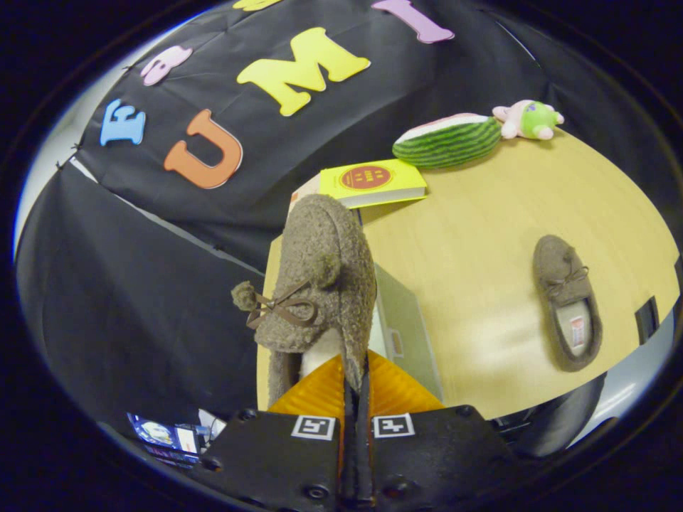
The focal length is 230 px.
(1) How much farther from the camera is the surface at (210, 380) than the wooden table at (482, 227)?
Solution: 373 millimeters
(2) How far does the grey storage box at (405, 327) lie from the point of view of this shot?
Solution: 295 millimeters
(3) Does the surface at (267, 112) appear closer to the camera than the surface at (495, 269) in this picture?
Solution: no
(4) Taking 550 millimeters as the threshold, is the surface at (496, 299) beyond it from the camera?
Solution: no
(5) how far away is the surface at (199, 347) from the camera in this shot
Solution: 825 millimeters
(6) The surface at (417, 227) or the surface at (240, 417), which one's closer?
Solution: the surface at (240, 417)
